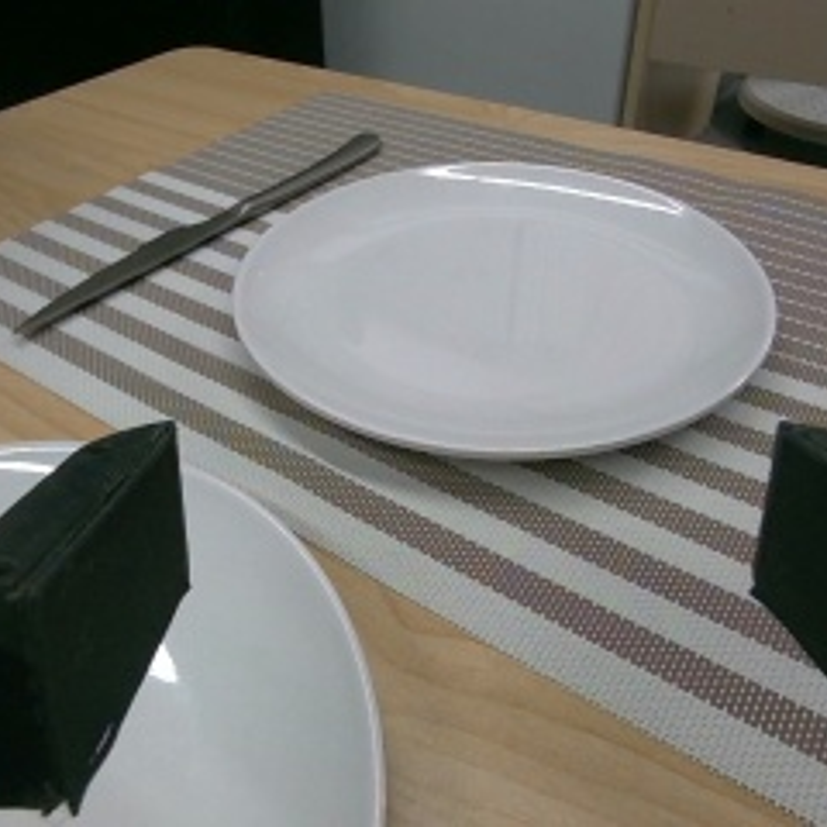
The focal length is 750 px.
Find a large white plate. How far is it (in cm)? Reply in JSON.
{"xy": [504, 311], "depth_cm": 29.4}
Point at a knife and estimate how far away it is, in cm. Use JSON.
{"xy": [184, 236], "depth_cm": 34.7}
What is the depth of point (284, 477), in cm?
23.6
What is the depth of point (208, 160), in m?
0.424
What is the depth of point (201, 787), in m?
0.162
